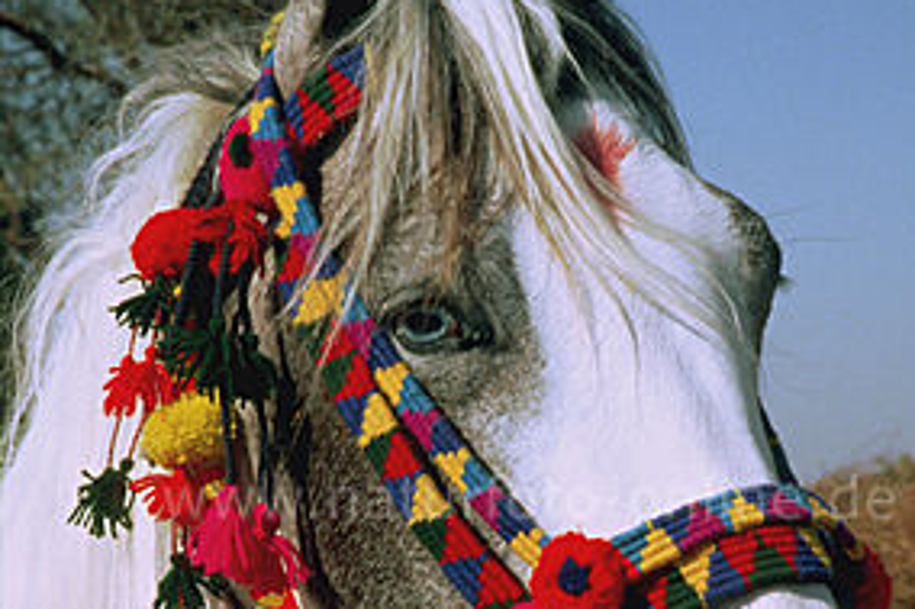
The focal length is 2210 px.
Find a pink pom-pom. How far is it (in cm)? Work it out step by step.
Location: (246, 546)
Opposite edges: (204, 517), (298, 584)
Size in the image = √((298 − 204)² + (584 − 517)²) = 115 px
Physical size ≈ 6.0 cm
Depth = focal length × physical size / size in the image = 2210 × 6.0 / 115 = 115.3 cm
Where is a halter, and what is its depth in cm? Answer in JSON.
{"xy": [565, 571], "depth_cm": 101.6}
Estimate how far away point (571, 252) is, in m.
1.085
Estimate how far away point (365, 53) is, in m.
1.142
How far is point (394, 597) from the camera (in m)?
1.111
